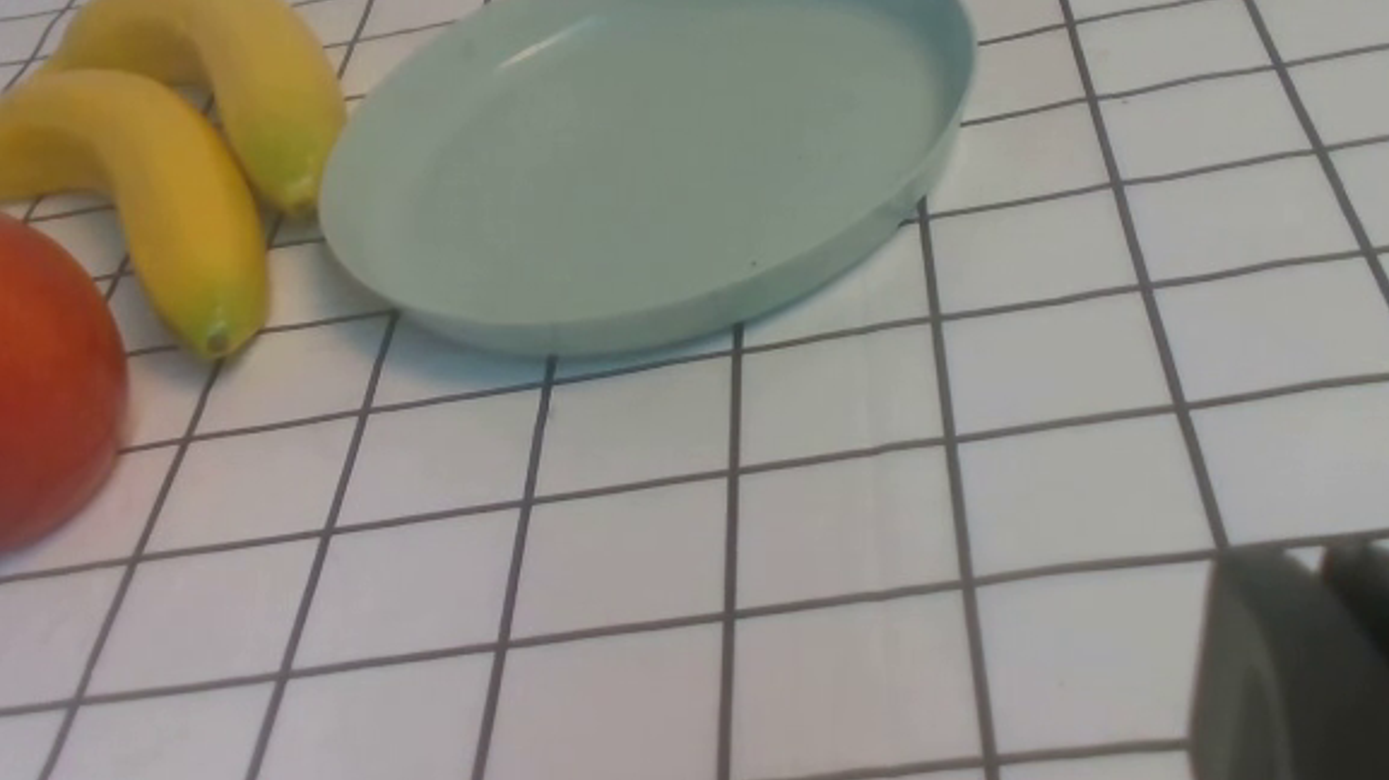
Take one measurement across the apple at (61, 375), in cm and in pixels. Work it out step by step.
Physical size ≈ 7.1 cm
Edge pixels: (61, 249), (61, 523)
Size in pixels = 523 - 249 = 274 px
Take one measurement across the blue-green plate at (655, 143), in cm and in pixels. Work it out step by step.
Physical size ≈ 18.9 cm
Edge pixels: (327, 239), (973, 55)
Size in pixels = sqrt((973 - 327)^2 + (239 - 55)^2) = 672 px
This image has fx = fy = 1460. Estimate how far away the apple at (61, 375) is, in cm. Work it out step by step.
Depth = focal length * physical size / size in pixels = 1460 * 7.1 / 274 = 37.8 cm
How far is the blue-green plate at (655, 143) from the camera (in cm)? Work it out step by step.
Depth = focal length * physical size / size in pixels = 1460 * 18.9 / 672 = 41.1 cm
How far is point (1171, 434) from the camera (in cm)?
31.4
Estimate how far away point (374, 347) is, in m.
0.400
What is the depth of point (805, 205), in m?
0.398
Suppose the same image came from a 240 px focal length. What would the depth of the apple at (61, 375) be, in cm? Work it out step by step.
Depth = focal length * physical size / size in pixels = 240 * 7.1 / 274 = 6.2 cm
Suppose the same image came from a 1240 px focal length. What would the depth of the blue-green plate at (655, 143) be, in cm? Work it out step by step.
Depth = focal length * physical size / size in pixels = 1240 * 18.9 / 672 = 34.9 cm
